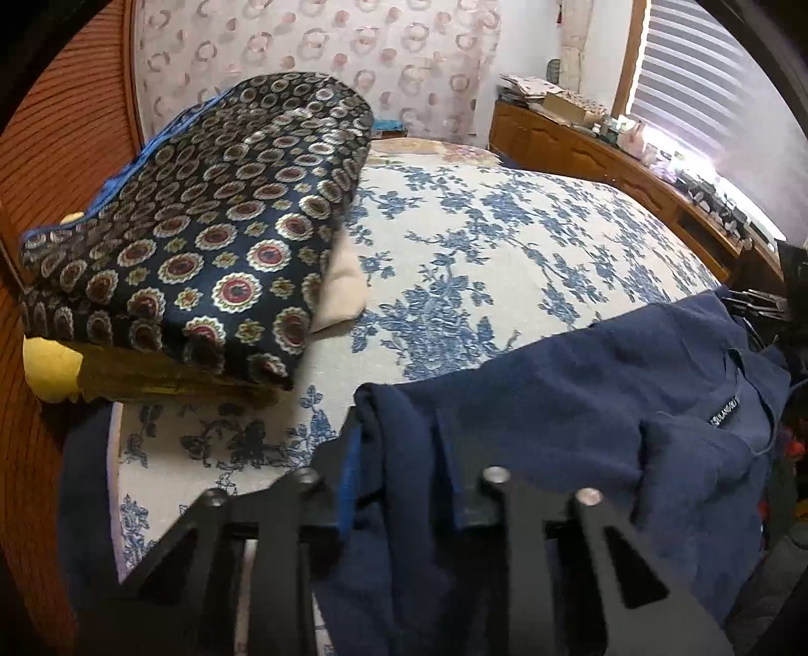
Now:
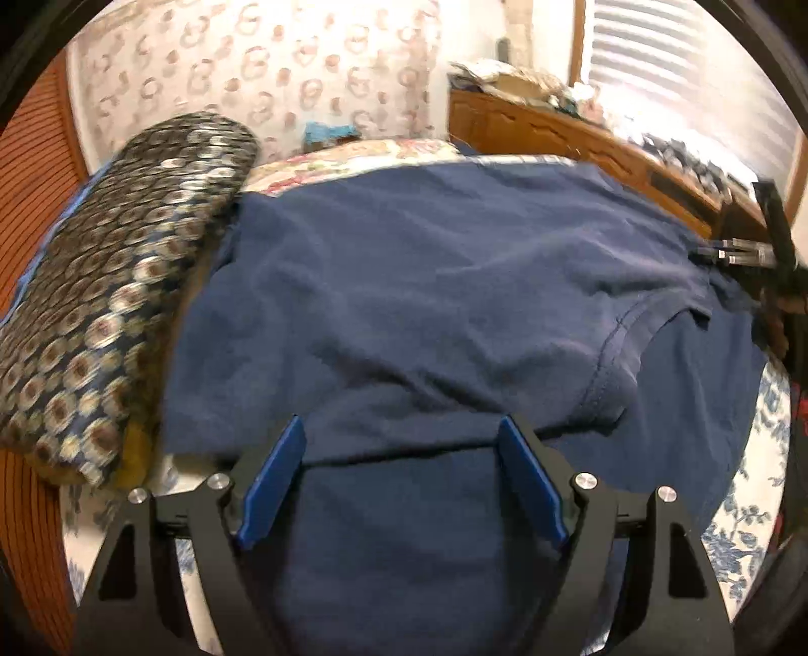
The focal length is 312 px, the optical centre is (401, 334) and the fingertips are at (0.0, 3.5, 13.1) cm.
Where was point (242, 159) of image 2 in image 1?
[366, 125]
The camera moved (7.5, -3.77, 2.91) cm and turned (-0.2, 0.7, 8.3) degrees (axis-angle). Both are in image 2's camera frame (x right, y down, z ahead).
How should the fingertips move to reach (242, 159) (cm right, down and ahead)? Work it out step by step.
Same point in image 1: (366, 125)
Lens distortion: too large to triangulate
Depth by eye ≈ 21.9 cm
Right of the camera ≈ -14.3 cm
Down from the camera ≈ -15.7 cm
From the fingertips = (right, down, depth) - fingertips = (-14.3, -15.7, 21.9) - (0.0, 3.5, 13.1) = (-14.3, -19.2, 8.8) cm
Would the fingertips close on that exact spot? no
